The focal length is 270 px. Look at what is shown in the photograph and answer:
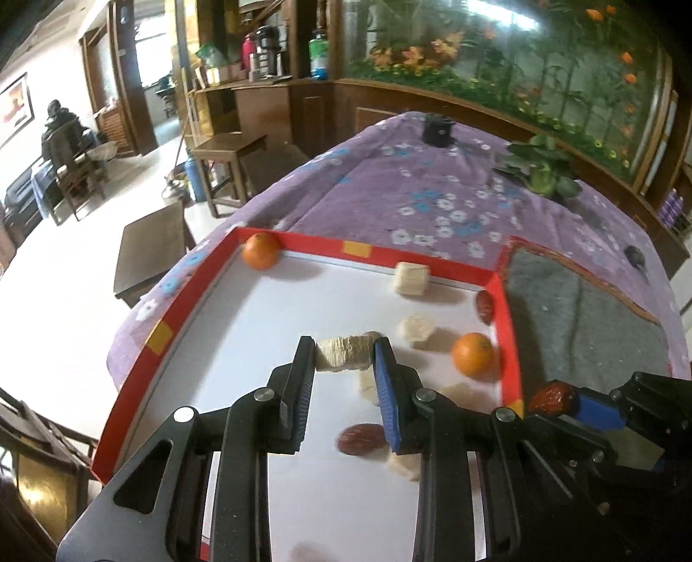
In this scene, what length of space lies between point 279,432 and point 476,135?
0.734 m

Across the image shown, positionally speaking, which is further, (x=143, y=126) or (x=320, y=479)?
(x=143, y=126)

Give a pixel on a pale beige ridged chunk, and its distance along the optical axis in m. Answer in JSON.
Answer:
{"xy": [344, 352], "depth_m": 0.108}

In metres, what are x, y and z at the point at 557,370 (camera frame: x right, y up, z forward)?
(0.195, -0.080, 0.174)

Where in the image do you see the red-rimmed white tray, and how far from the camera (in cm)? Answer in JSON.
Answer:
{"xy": [504, 302], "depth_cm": 19.1}

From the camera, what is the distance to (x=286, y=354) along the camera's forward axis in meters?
0.185

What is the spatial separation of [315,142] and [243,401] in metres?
1.594

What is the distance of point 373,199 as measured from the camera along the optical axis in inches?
13.02

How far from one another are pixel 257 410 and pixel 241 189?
4.489 ft

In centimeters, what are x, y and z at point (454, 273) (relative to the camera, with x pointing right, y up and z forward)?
(10.2, 0.8, 22.7)

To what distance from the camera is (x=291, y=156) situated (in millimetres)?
1160

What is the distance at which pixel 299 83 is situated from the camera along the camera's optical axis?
3.634ft

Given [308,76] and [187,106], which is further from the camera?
[187,106]

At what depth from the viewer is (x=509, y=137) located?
37.95 inches

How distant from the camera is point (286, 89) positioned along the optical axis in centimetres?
111.0

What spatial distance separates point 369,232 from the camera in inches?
11.42

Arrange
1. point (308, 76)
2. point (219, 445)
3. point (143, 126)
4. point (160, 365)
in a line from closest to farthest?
point (219, 445) → point (160, 365) → point (308, 76) → point (143, 126)

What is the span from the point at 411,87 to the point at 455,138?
830 millimetres

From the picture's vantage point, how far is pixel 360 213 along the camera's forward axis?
31.2cm
